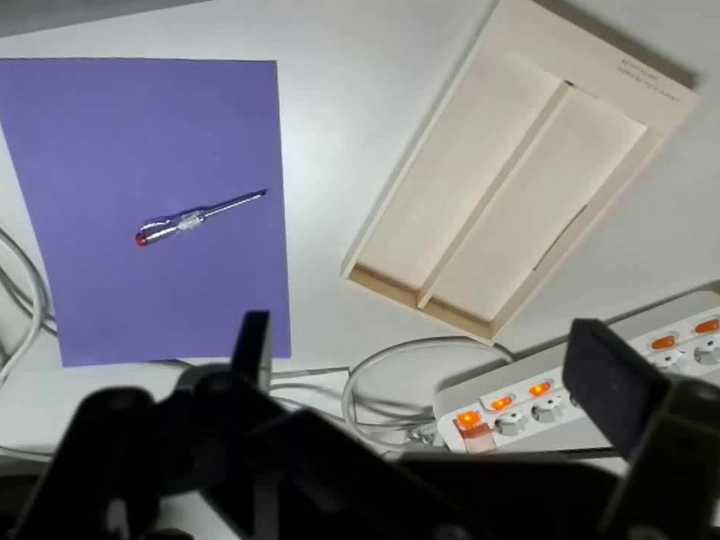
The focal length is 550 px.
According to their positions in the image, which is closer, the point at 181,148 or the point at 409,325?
the point at 181,148

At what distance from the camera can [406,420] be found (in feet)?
2.240

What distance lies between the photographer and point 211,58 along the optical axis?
46.4cm

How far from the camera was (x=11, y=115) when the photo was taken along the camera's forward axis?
0.482 meters

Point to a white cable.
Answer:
(427, 344)

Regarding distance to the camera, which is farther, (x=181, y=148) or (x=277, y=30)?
(x=181, y=148)

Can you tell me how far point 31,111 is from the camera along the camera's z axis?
0.481m

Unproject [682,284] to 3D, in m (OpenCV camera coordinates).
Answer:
(0.329, 0.015, 0.592)

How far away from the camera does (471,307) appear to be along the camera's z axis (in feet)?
1.946

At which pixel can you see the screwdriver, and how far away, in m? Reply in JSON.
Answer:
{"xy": [201, 218], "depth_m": 0.536}

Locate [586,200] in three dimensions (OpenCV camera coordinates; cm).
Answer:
(21.1, -6.5, 53.3)

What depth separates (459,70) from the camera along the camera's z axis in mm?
459

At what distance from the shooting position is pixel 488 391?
2.000 feet

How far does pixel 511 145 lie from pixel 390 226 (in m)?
0.132

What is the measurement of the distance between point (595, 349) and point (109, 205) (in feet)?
1.632

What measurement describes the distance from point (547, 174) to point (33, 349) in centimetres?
58.9

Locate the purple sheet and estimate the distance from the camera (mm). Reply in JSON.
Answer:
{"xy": [187, 300], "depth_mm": 588}

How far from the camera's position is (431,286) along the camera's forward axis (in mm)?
564

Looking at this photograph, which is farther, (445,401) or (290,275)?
(445,401)

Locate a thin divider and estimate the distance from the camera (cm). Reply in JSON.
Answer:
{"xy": [490, 194], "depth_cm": 52.2}

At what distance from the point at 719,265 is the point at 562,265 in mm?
155
